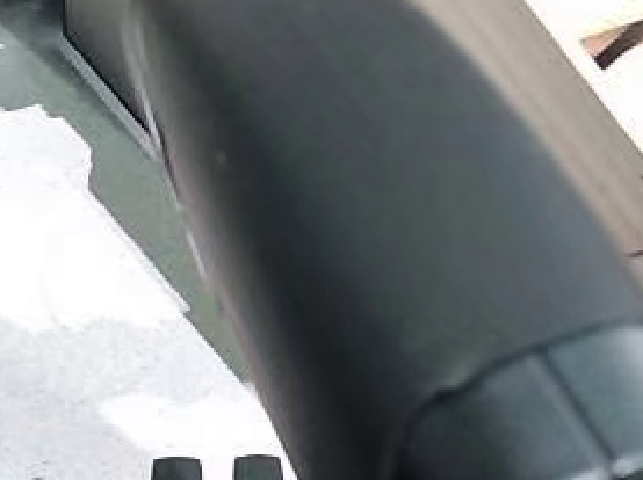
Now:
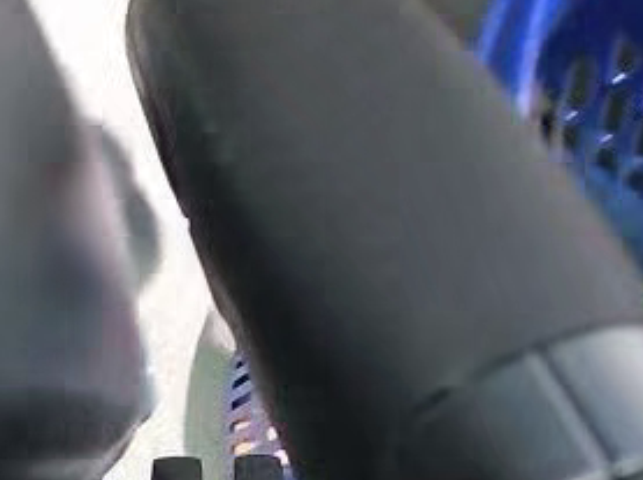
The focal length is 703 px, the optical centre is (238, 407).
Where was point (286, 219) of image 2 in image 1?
on the gripper
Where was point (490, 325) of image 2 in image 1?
on the gripper
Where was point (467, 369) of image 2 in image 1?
on the gripper
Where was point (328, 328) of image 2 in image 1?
on the gripper
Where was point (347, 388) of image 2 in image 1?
on the gripper
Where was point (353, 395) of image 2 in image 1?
on the gripper
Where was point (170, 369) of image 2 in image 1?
out of view
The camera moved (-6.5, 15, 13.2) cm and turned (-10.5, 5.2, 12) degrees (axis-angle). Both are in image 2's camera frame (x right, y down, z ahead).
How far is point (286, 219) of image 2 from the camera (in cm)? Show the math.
Same point in image 1: it moves with the camera, so can't triangulate
Depth: about 6.5 cm
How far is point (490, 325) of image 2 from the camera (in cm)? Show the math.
Same point in image 1: it moves with the camera, so can't triangulate
Depth: about 5.4 cm
